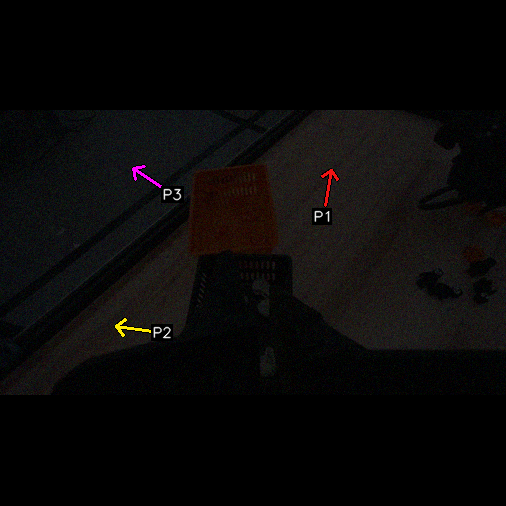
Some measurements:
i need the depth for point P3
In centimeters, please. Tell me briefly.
About 185.0 centimetres.
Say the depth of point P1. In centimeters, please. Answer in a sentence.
The camera is 45.5 centimetres from point P1.
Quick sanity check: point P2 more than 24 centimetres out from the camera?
Yes
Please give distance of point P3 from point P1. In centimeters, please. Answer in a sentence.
It's about 178.9 centimetres.
